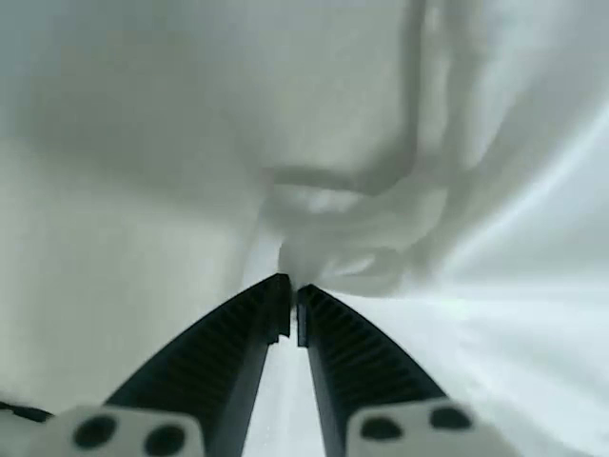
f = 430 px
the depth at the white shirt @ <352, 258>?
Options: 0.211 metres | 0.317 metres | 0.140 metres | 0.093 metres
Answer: 0.140 metres
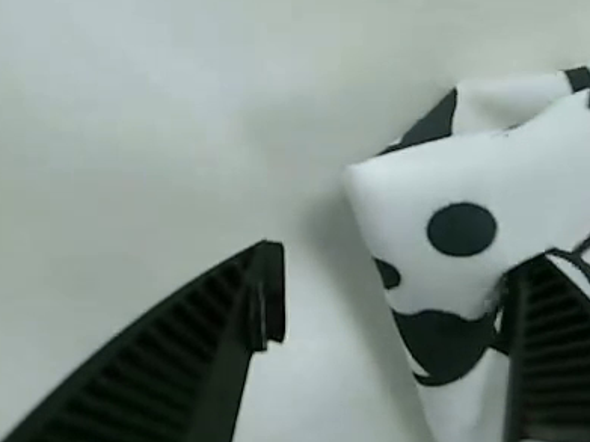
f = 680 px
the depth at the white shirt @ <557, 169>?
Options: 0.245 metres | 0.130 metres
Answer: 0.130 metres
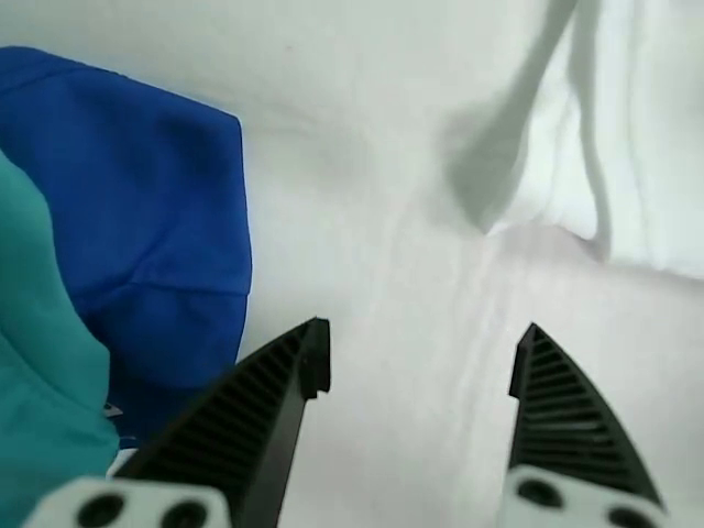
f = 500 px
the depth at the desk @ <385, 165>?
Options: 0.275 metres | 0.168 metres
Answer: 0.168 metres
